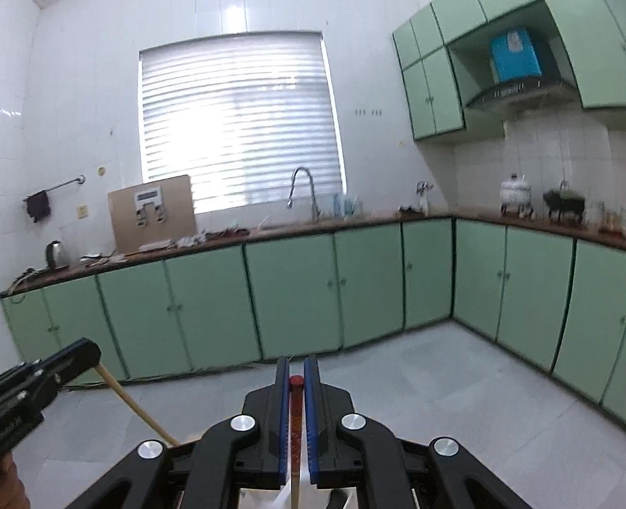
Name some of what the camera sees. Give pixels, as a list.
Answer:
- red-topped chopstick (294, 458)

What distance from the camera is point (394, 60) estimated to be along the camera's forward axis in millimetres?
2176

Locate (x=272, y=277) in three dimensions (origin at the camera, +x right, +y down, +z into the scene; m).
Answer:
(-0.219, 0.124, 1.616)

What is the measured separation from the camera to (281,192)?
212.1 cm

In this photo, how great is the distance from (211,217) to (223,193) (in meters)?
0.189

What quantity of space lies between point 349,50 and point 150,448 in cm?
270.4

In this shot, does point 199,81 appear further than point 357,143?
No

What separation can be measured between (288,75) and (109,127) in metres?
1.383

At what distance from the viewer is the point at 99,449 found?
92.7cm

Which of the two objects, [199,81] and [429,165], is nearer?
[199,81]

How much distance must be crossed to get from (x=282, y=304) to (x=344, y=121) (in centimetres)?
146.5

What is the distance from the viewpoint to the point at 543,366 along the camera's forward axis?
1172mm

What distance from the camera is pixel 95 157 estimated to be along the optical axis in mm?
1689

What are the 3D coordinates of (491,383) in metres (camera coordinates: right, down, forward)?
(0.948, 0.637, 1.263)

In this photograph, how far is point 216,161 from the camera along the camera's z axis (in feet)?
6.460

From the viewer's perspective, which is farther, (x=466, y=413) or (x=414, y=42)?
(x=414, y=42)

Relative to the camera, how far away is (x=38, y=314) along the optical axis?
49.71 inches

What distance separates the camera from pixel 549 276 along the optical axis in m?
1.154
